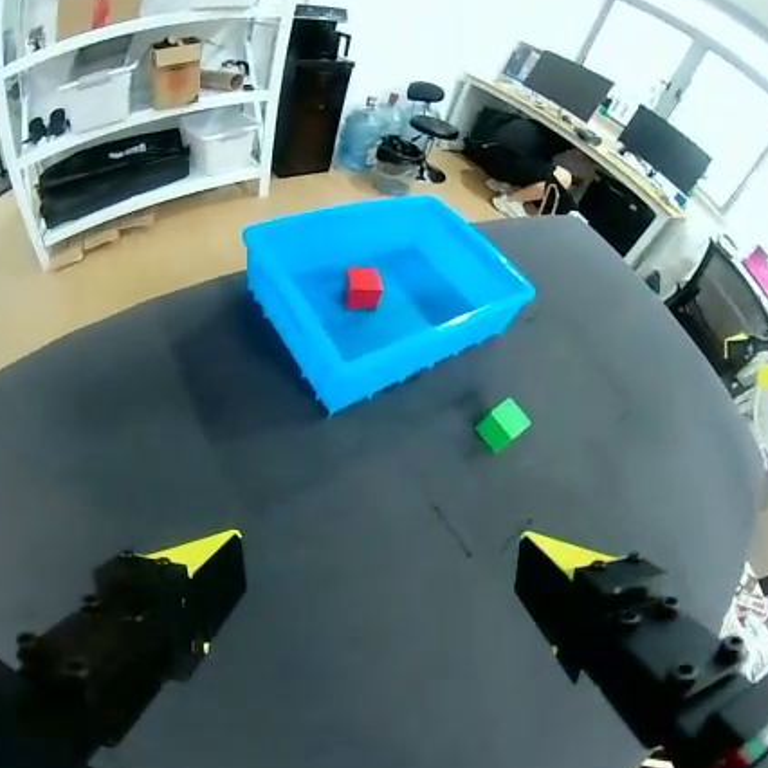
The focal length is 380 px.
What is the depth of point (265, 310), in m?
0.32
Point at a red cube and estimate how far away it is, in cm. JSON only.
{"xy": [365, 283], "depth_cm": 33.3}
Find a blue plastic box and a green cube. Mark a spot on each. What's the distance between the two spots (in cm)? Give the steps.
Blue plastic box: at (453, 291), depth ≈ 40.5 cm
Green cube: at (503, 422), depth ≈ 29.9 cm
Offset in the image plane ≈ 14.1 cm
Depth offset = 40.5 - 29.9 = 10.6 cm
Distance = sqrt(offset in the image plane^2 + depth offset^2) = sqrt(14.1^2 + 10.6^2) = 17.6 cm
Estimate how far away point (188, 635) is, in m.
0.07
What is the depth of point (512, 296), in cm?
31.9
